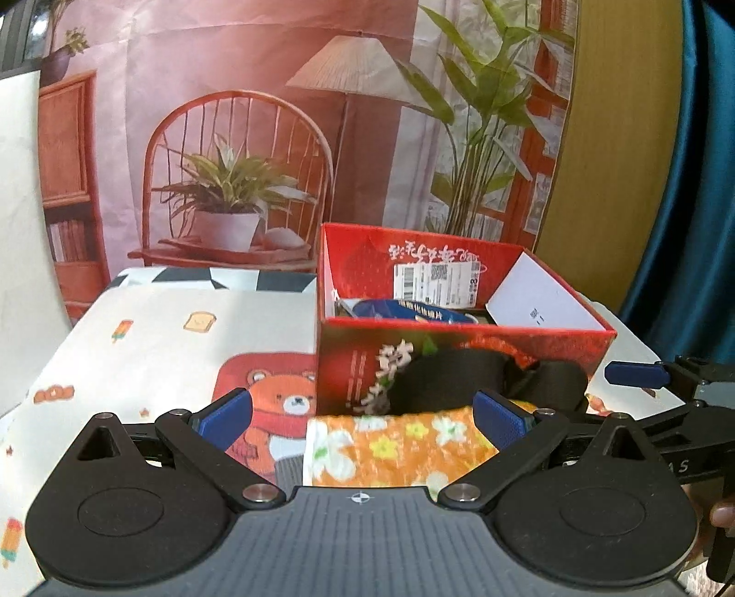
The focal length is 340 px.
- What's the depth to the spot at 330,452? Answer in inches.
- ~8.7 in
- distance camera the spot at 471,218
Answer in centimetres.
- ~69.2 cm
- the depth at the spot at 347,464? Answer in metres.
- ~0.214 m
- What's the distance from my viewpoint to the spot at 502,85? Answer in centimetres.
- ~53.6 cm
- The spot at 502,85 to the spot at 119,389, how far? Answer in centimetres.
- ~80.2 cm
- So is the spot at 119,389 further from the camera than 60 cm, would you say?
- no
